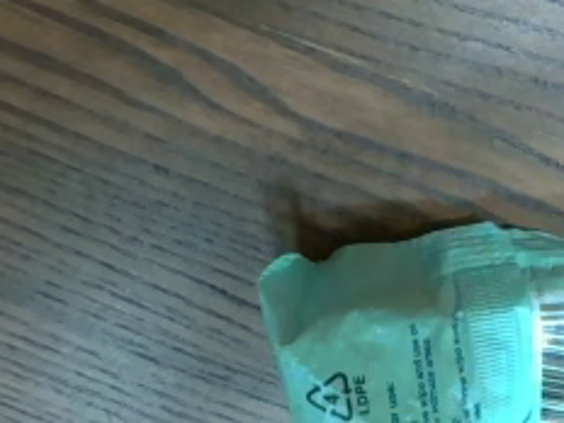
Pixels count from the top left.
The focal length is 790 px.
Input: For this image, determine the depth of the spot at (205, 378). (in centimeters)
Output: 18.7 cm.
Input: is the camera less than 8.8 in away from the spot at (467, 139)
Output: yes
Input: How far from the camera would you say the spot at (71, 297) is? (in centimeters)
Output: The spot at (71, 297) sits about 18.2 cm away.
